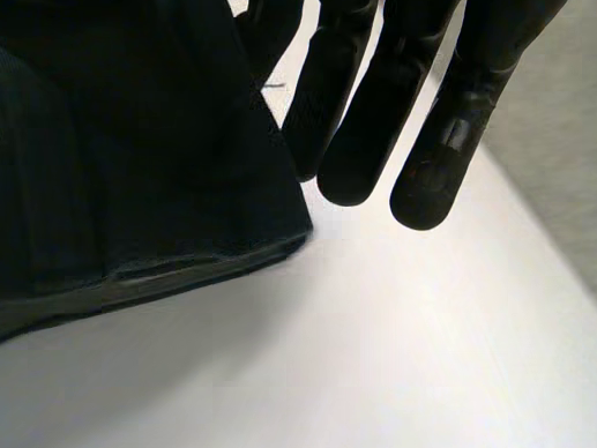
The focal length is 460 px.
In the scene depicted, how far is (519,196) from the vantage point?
598 mm

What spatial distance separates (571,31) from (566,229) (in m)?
0.237

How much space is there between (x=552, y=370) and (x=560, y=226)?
21.9 centimetres

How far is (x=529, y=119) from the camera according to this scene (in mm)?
573

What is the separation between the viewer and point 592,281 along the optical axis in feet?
1.926

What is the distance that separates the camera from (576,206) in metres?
0.572

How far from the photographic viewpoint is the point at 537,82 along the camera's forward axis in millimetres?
555

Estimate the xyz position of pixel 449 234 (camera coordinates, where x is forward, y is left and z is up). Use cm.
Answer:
(44.4, -14.5, -1.0)

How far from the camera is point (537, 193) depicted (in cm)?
59.4

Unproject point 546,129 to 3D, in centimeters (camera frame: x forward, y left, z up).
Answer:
(56.5, -30.5, 11.6)

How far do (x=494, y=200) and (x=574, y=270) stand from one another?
0.513ft

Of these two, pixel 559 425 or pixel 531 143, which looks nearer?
pixel 559 425

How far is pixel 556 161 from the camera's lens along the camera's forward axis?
570mm

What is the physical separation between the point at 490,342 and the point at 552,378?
3.55 inches

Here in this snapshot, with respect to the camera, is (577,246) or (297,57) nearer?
(297,57)

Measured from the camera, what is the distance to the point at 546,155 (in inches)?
22.59
